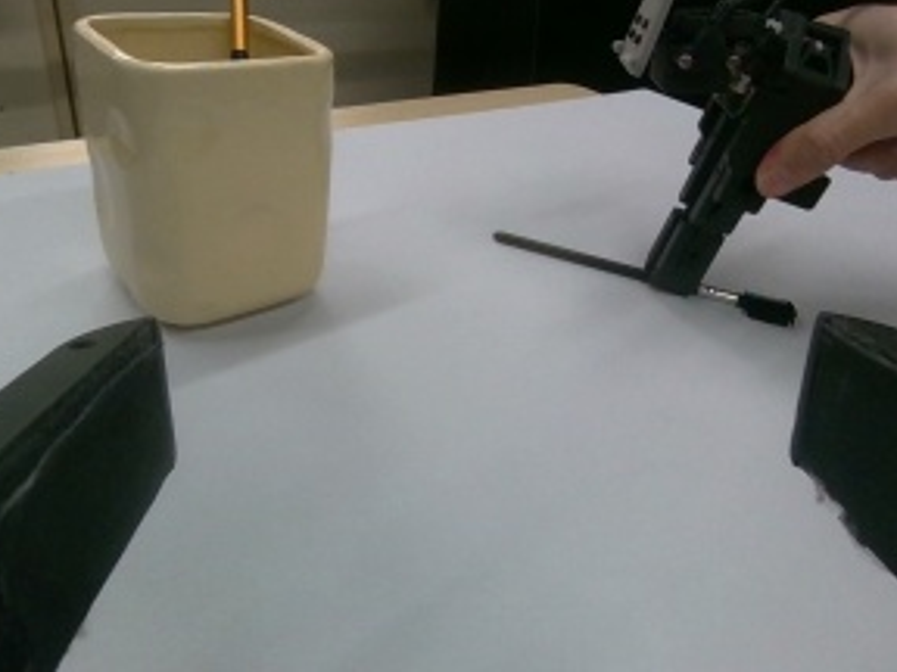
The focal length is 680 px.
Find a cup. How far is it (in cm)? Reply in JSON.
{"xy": [207, 122], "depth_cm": 23.4}
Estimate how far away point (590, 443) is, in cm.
25.3
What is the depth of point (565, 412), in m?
0.267
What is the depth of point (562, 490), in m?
0.232
